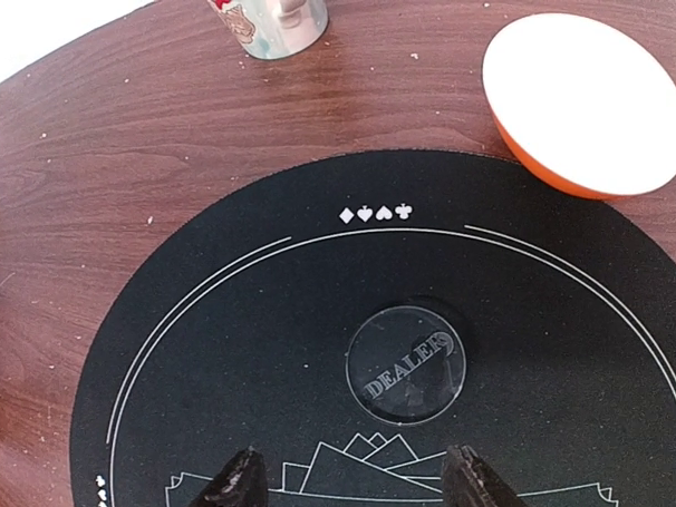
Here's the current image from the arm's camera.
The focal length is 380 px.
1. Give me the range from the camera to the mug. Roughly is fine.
Approximately 9 in.
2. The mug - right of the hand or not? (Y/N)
N
